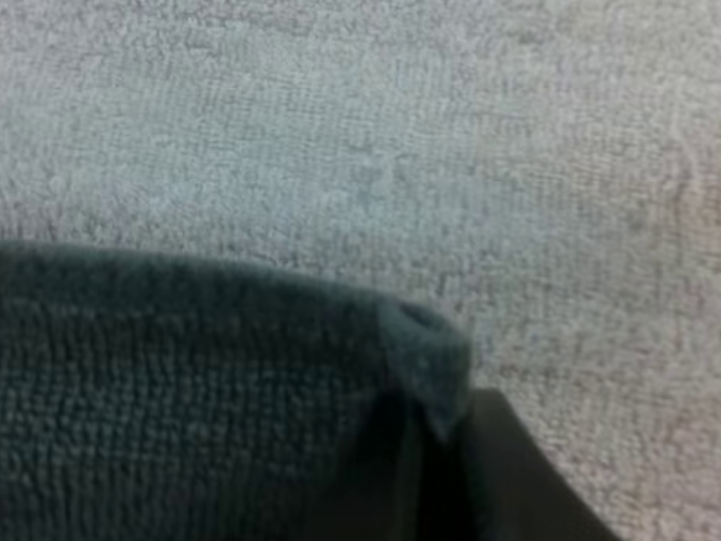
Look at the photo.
the spot at pixel x=715, y=146 z distance from camera:
19.3 cm
the spot at pixel x=480, y=122 to the spot at pixel x=326, y=280 dist:
5.0 cm
distance between the spot at pixel x=715, y=146 and the spot at pixel x=552, y=244:
4.3 cm
the spot at pixel x=505, y=335 distance from viewpoint:
18.2 cm
estimated 3D distance, the spot at pixel x=505, y=335 to the spot at pixel x=552, y=388:
1.4 cm
the spot at pixel x=480, y=122 depth (from camera):
19.7 cm
